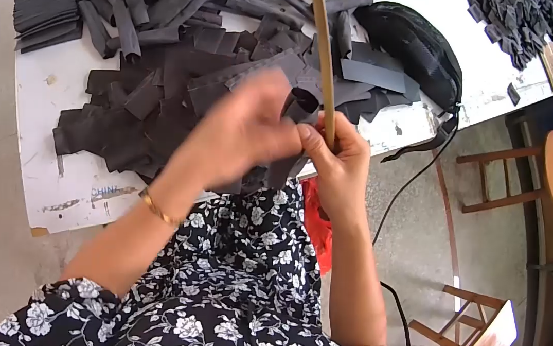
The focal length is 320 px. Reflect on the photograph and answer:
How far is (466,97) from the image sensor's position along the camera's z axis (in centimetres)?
65.3

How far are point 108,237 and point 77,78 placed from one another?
37.0 cm

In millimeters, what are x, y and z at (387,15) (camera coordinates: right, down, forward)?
(260, -326, 596)

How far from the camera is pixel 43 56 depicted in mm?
486

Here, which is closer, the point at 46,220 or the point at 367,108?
the point at 46,220

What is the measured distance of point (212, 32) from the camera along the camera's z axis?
530mm

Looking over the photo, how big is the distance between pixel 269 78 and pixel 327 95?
0.076 m

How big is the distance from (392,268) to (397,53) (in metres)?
1.061

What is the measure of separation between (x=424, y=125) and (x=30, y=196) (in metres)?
0.795

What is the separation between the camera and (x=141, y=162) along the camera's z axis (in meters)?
0.481

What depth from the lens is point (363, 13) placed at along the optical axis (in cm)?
61.4

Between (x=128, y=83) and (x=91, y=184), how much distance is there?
0.190m

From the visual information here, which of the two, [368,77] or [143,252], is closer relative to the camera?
[143,252]

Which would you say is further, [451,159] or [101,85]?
[451,159]

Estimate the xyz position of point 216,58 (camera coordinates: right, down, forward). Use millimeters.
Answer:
(-90, -183, 480)

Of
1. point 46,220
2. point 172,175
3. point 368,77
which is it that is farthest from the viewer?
point 368,77

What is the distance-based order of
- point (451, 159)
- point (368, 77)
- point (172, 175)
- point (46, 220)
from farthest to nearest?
point (451, 159)
point (368, 77)
point (46, 220)
point (172, 175)

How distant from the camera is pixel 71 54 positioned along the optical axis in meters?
0.497

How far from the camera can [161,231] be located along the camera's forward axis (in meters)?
0.314

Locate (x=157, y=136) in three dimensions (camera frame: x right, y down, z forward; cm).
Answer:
(-18.5, -5.8, 47.0)

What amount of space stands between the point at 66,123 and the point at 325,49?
18.61 inches

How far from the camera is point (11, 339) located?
167 millimetres

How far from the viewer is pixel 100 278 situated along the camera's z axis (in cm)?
30.1
